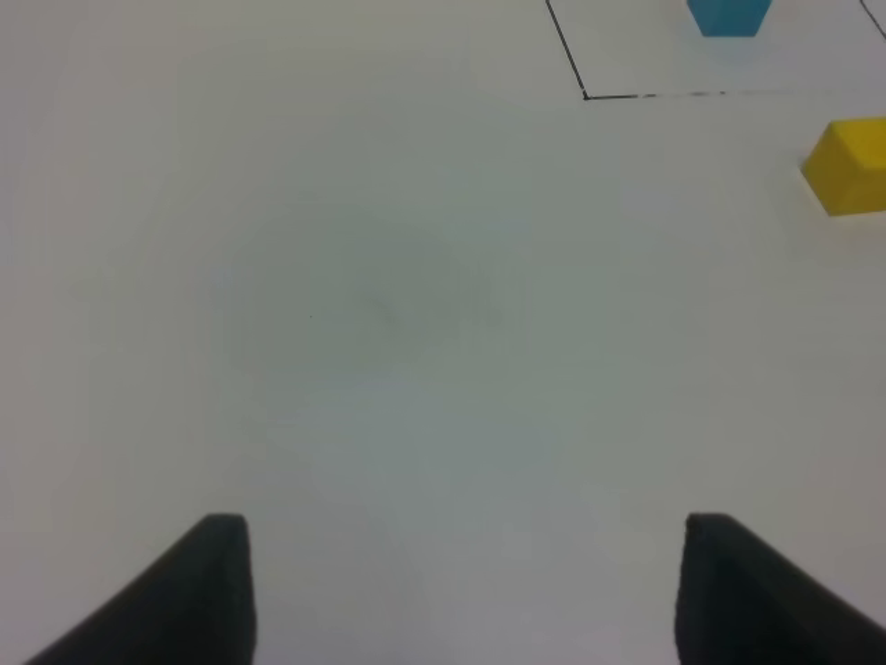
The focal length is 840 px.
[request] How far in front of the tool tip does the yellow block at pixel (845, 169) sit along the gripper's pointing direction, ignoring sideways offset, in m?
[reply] 0.365m
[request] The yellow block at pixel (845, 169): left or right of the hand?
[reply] Right
